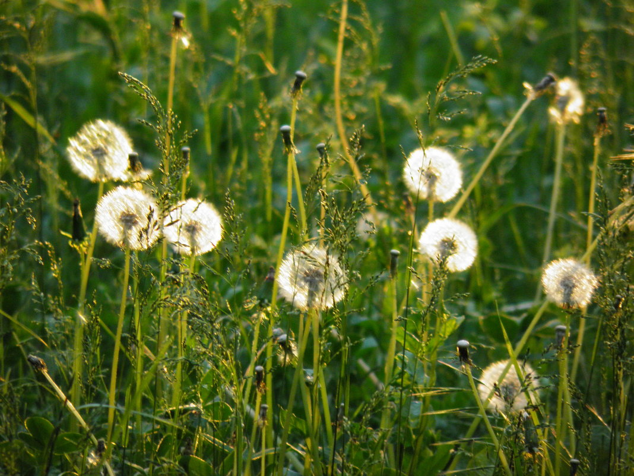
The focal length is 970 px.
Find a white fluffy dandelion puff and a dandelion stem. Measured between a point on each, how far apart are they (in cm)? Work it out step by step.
White fluffy dandelion puff: pixel (311, 278), depth ≈ 63.3 cm
Dandelion stem: pixel (82, 307), depth ≈ 66.2 cm
Offset in the image plane ≈ 15.8 cm
Depth offset = 66.2 − 63.3 = 2.9 cm
Total distance = √(offset in the image plane² + depth offset²) = √(15.8² + 2.9²) = 16.1 cm
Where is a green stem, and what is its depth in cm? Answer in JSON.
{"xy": [119, 345], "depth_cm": 61.8}
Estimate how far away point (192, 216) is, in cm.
66.4
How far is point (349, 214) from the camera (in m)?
0.598
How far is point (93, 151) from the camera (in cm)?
67.6
